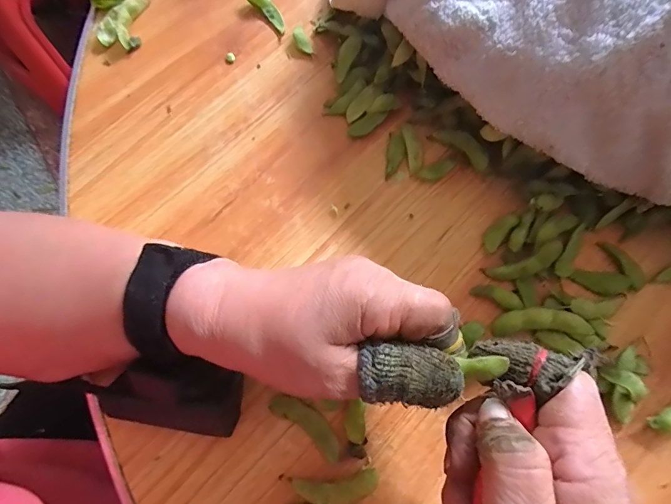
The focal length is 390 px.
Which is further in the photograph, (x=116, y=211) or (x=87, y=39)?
(x=87, y=39)

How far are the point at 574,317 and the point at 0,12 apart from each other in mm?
1350

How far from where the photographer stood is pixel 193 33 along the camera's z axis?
324 mm

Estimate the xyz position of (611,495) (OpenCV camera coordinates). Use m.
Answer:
(0.094, 0.083, 0.134)

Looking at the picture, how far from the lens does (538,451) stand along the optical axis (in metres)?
0.147

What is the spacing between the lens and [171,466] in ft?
0.753

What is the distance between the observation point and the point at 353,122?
0.965ft

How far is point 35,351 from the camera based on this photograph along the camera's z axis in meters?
0.203

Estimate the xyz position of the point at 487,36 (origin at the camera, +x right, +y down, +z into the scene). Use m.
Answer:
(0.086, -0.122, 0.223)

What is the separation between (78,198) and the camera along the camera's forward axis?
0.922 ft

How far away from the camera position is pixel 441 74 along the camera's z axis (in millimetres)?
246

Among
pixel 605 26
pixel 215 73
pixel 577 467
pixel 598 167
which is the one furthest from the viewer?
pixel 215 73

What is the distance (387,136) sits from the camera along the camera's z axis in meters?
0.288

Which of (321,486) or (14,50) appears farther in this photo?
(14,50)

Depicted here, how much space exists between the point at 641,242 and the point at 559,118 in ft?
0.404

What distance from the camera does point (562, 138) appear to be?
0.224 metres

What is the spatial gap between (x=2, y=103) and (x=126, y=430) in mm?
1453

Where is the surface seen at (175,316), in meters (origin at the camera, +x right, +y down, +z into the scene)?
(-0.075, 0.030, 0.184)

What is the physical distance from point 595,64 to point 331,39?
19.2cm

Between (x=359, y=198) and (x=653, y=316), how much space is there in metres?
0.206

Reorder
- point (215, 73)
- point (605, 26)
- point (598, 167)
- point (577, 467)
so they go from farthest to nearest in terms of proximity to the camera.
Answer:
point (215, 73) > point (598, 167) > point (605, 26) > point (577, 467)

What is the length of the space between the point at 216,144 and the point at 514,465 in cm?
26.5

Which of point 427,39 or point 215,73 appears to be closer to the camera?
point 427,39
